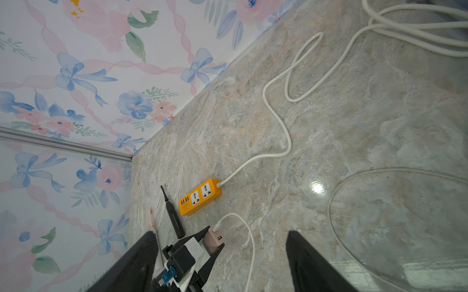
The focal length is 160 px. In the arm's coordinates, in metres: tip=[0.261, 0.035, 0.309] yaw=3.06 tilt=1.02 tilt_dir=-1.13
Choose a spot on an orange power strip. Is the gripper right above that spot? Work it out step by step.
Orange power strip: pixel (203, 195)
Spot straight below the gripper: (323, 222)
Gap right in the image ≈ -0.293 m
Gap up in the image ≈ 0.059 m
Image right, in the arm's axes = (cos(yaw), sin(yaw)) = (cos(3.06), sin(3.06)) = (-0.997, 0.082)
Image up, in the arm's axes = (-sin(yaw), cos(yaw)) = (-0.082, -0.997)
Move = gap right * image right + gap up * image up = -0.293 * (-0.997, 0.082) + 0.059 * (-0.082, -0.997) = (0.287, -0.083) m
Goal = tip + move = (0.261, 0.035) + (0.287, -0.083) = (0.548, -0.048) m
Distance to move = sqrt(0.287^2 + (-0.083)^2) = 0.299 m
Lined up (within 0.02 m)? 0.299 >= 0.02, so no
